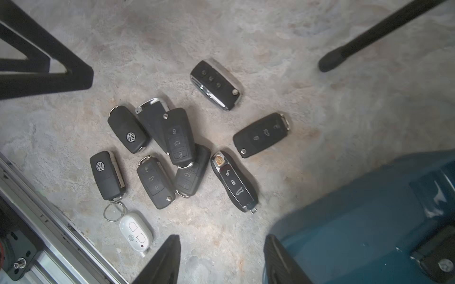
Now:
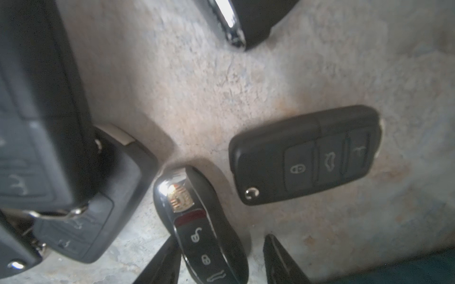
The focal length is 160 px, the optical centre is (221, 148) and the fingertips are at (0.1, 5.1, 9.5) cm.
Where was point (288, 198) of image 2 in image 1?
[259, 151]
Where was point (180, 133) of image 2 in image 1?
[216, 141]
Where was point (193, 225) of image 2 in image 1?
[226, 169]
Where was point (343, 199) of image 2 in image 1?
[293, 152]
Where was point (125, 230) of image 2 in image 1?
[201, 187]
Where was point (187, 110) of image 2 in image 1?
[217, 133]
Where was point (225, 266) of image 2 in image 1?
[242, 185]
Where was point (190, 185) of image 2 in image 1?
[222, 155]
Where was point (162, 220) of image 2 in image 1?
[216, 174]
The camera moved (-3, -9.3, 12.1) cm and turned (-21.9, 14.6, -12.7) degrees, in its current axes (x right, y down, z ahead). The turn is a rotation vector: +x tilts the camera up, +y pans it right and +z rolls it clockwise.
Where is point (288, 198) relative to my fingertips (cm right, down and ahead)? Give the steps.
Match in image 1: (259, 151)
Lens distortion: small
Without the rotation = (259, 151) rotated by (21.9, -14.6, 12.7) degrees = (224, 92)
Disparity in y = 92 - 198 = -106 px
Pixels from centre = 92 - 148 = -56 px
Depth = (focal length · move down - pixels from centre · move ahead) / disparity = (160 · (-9.3) - (-56) · 12.1) / (-106) = (-1488 - (-677.6)) / (-106) = -810.4 / (-106) = 7.6 cm
Right of the camera ≈ 3.2 cm
Down from the camera ≈ 2.2 cm
From the fingertips = (right, down, depth) - fingertips = (3.2, 2.2, 7.6) - (0.1, 5.1, 9.5) = (3.1, -2.9, -1.9) cm
Between the fingers? no
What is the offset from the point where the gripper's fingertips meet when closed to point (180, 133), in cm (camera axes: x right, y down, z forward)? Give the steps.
Match in image 1: (216, 141)
Lens distortion: small
Without the rotation = (216, 141) rotated by (21.9, -14.6, 12.7) degrees = (181, 68)
Disparity in y = 68 - 133 = -65 px
Pixels from centre = 68 - 148 = -80 px
Depth = (focal length · move down - pixels from centre · move ahead) / disparity = (160 · (-9.3) - (-80) · 12.1) / (-65) = (-1488 - (-968)) / (-65) = -520 / (-65) = 8.0 cm
Right of the camera = (x - centre x) · depth / focal length = (180 - 221) · 8.0 / 160 = -2.0 cm
Down from the camera = (y - centre y) · depth / focal length = (133 - 148) · 8.0 / 160 = -0.8 cm
From the fingertips = (right, down, depth) - fingertips = (-2.0, -0.8, 8.0) - (0.1, 5.1, 9.5) = (-2.1, -5.9, -1.5) cm
Between the fingers? no
